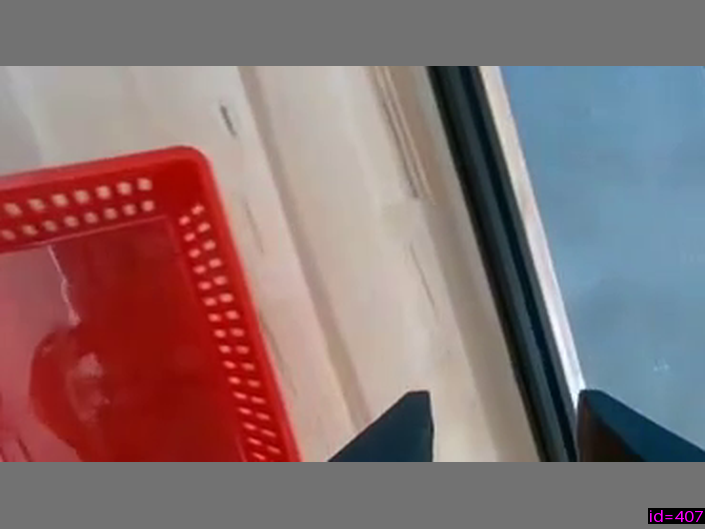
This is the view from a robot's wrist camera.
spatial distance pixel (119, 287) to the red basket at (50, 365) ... 41 mm
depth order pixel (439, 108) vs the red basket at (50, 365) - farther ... pixel (439, 108)
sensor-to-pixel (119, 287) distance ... 278 mm
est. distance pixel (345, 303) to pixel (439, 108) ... 116 mm
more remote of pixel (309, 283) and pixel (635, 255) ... pixel (635, 255)
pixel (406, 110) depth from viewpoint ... 329 mm
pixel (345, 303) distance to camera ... 312 mm
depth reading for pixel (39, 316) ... 270 mm
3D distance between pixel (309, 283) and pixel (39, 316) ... 112 mm
